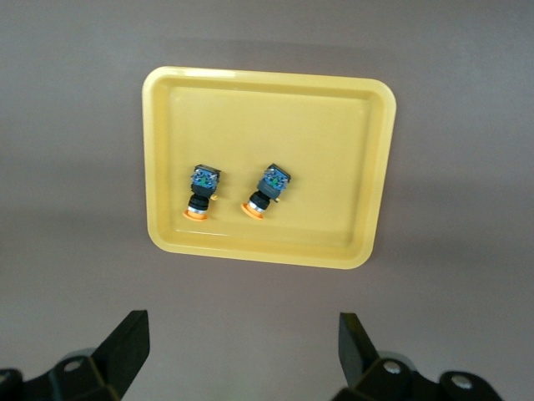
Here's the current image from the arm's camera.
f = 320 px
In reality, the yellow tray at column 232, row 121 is 33.2 cm wide.
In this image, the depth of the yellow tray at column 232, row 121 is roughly 45.8 cm.
